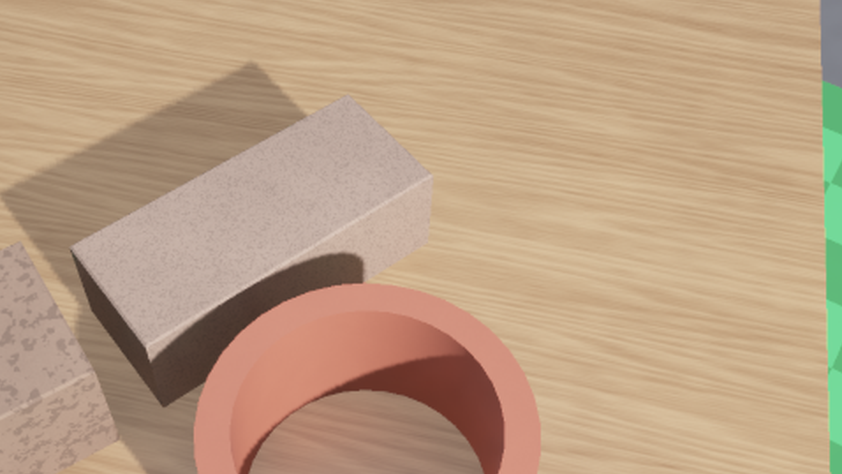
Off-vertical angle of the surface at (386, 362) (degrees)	0
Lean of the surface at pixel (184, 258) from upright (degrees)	90
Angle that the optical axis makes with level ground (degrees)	53
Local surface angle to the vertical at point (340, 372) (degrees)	0
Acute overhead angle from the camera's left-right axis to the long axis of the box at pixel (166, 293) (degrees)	39
